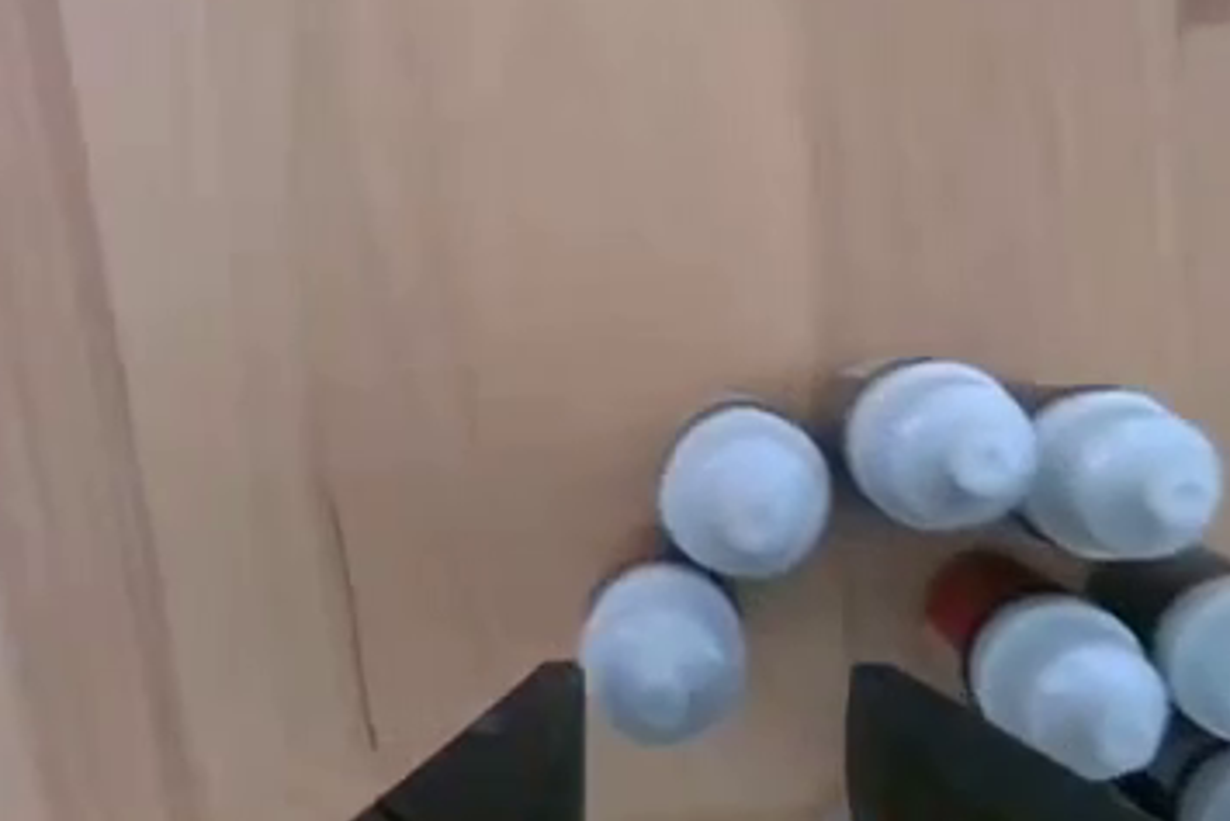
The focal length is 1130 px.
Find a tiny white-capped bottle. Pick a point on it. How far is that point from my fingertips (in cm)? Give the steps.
Where the fingertips would meet: at (737, 739), depth ≈ 10.9 cm
Tiny white-capped bottle: at (746, 493), depth ≈ 11.1 cm
Ahead = object depth - fingertip depth = 11.1 - 10.9 = 0.2 cm
Right of the fingertips ≈ 0.1 cm
Down from the fingertips ≈ -2.4 cm
Distance = √(ahead² + right² + down²) = √(0.2² + 0.1² + (-2.4)²) = 2.4 cm
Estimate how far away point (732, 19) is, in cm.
13.9
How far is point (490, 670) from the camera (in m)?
0.15
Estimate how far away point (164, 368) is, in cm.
14.9
